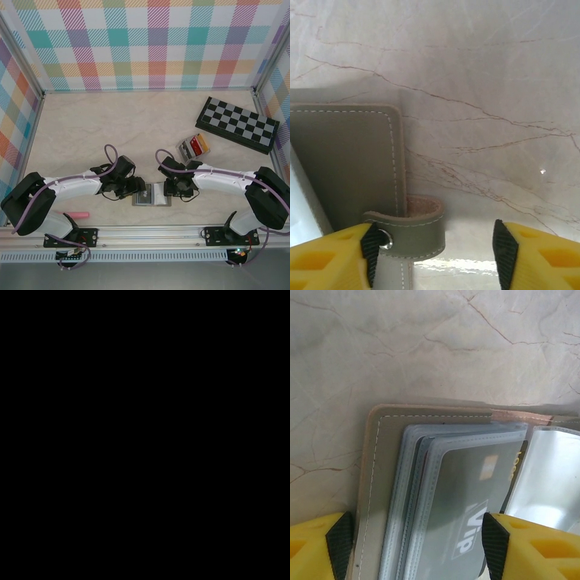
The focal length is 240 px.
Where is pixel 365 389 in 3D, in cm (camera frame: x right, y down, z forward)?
(-2.3, -1.5, 7.7)

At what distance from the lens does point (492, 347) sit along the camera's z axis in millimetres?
100

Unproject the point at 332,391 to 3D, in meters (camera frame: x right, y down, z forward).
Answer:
(-0.032, -0.014, 0.071)

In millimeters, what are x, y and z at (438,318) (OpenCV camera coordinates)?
(1, -40, 82)

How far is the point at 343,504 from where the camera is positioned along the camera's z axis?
0.286ft

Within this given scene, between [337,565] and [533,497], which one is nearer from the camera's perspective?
[337,565]

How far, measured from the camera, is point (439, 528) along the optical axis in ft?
0.316

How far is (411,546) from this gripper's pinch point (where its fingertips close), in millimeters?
9

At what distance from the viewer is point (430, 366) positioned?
0.087m

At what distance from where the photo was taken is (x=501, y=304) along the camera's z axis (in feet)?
0.312

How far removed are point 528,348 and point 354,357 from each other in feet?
0.267

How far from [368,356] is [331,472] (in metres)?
0.041

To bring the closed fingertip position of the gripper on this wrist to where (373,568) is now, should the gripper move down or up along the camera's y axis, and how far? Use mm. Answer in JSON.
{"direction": "down", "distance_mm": 22}

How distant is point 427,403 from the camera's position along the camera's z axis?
9.2 cm

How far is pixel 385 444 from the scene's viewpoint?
0.084 m

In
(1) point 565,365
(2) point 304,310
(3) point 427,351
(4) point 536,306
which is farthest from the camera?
(1) point 565,365

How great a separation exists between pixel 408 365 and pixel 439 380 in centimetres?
1.5

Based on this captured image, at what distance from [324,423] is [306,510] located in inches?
1.29

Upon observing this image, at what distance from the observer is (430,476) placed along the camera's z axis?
0.084 metres

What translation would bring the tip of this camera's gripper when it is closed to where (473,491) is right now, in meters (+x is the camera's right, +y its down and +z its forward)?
(0.023, -0.012, 0.010)

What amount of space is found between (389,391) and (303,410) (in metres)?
0.028

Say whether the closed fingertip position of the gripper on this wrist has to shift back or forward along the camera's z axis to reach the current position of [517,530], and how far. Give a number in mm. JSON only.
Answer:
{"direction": "back", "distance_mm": 18}

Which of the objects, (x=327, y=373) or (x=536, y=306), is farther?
(x=536, y=306)

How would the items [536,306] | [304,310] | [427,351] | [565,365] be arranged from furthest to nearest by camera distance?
[565,365] > [536,306] > [427,351] > [304,310]

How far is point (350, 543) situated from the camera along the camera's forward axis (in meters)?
0.087

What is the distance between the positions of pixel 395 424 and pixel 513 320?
0.067 m

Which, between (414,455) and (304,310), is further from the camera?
(414,455)
